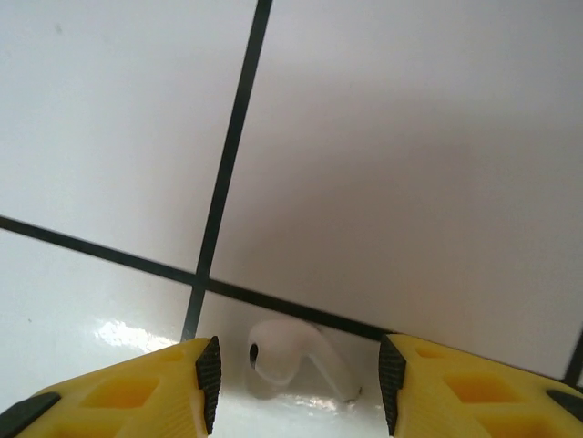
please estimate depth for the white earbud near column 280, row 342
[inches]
4 inches
